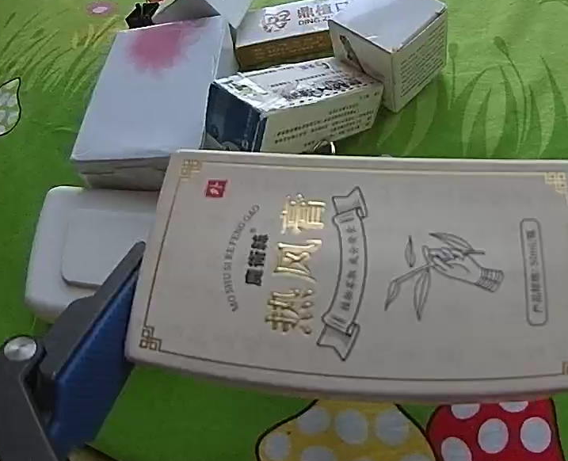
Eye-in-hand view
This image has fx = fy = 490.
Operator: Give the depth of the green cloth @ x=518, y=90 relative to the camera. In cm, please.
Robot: About 21.9 cm.
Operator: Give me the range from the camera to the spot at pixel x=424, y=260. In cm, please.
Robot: About 9.2 cm.
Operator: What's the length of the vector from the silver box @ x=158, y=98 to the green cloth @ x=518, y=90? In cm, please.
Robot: About 17.8 cm.
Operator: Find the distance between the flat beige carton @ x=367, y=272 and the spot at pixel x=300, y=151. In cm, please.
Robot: About 10.9 cm.
